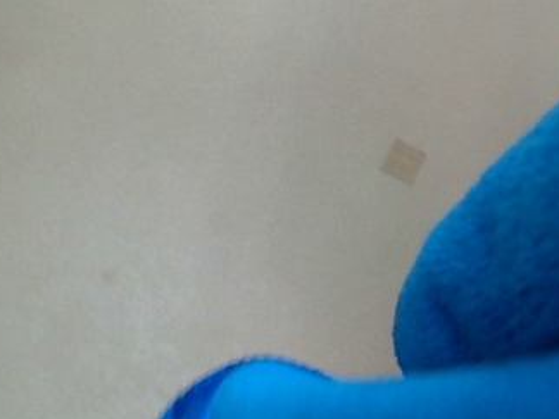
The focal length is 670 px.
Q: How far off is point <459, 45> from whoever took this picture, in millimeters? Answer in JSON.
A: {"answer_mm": 514}
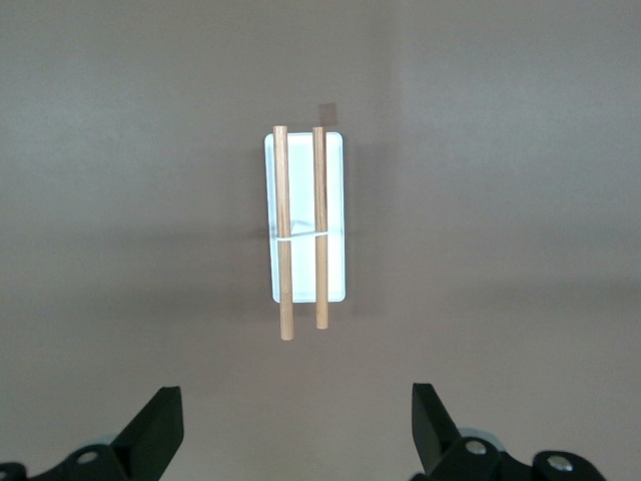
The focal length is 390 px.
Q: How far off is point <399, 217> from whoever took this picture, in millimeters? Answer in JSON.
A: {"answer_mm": 555}
